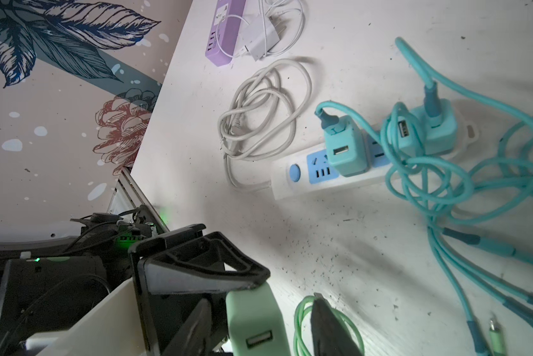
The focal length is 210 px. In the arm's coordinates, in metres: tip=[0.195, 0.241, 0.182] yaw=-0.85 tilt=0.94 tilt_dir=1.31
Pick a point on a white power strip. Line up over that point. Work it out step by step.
White power strip: pixel (286, 188)
Going straight down, the gripper lands at: (277, 303)
Gap right in the image ≈ -0.064 m (as if seen from straight overhead; perspective puts the point's pixel right of the landing spot)
Gap up in the image ≈ 0.092 m
Image right, in the arm's axes = (cos(yaw), sin(yaw)) = (cos(-0.85), sin(-0.85)) = (0.660, -0.751)
Image up, in the arm's axes = (-sin(yaw), cos(yaw)) = (0.751, 0.660)
Move = gap right × image right + gap up × image up = -0.064 × (0.660, -0.751) + 0.092 × (0.751, 0.660) = (0.027, 0.109) m
New position = tip + move = (0.195, 0.241) + (0.027, 0.109) = (0.222, 0.350) m
Length of the move = √(0.027² + 0.109²) = 0.112 m
Lined up already (within 0.02 m)? 0.112 ≥ 0.02, so no
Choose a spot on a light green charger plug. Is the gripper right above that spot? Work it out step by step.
Light green charger plug: pixel (256, 329)
Going straight down, the gripper lands at: (277, 303)
Gap right in the image ≈ -0.008 m
Gap up in the image ≈ -0.010 m
Image right, in the arm's axes = (cos(yaw), sin(yaw)) = (cos(-0.85), sin(-0.85)) = (0.660, -0.751)
Image up, in the arm's axes = (-sin(yaw), cos(yaw)) = (0.751, 0.660)
Move = gap right × image right + gap up × image up = -0.008 × (0.660, -0.751) + (-0.010) × (0.751, 0.660) = (-0.013, -0.001) m
New position = tip + move = (0.195, 0.241) + (-0.013, -0.001) = (0.182, 0.240) m
Length of the move = √((-0.013)² + (-0.001)²) = 0.013 m
Lined up (within 0.02 m)? 0.013 < 0.02, so yes
